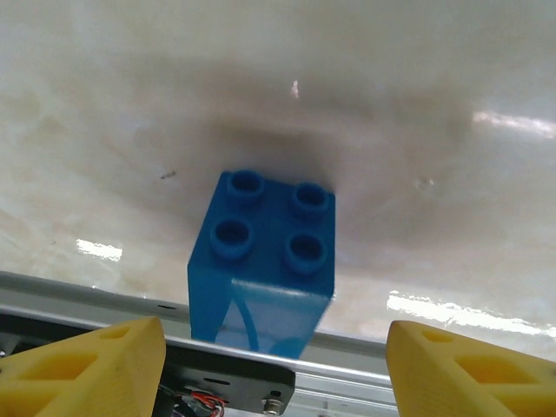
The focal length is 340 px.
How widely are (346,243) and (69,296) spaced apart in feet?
0.453

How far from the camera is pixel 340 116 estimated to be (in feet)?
0.249

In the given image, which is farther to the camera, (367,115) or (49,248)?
(49,248)

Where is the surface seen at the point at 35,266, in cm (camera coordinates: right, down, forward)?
(-10.3, 2.4, 14.7)

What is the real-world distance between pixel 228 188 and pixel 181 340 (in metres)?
0.127

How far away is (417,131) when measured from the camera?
0.076 m

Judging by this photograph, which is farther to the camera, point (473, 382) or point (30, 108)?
point (30, 108)

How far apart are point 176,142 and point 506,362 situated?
3.50 inches

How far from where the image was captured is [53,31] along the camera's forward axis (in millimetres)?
71

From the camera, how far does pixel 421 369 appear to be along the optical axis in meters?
0.074

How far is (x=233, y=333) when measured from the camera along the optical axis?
0.304 feet

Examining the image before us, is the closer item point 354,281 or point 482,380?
point 482,380

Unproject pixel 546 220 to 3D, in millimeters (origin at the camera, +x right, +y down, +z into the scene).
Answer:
(72, 2, 88)

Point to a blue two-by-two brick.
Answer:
[265, 261]

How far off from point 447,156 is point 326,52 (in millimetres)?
38

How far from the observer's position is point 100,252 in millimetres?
131

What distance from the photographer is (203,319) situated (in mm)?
89

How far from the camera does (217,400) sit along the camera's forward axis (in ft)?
0.754
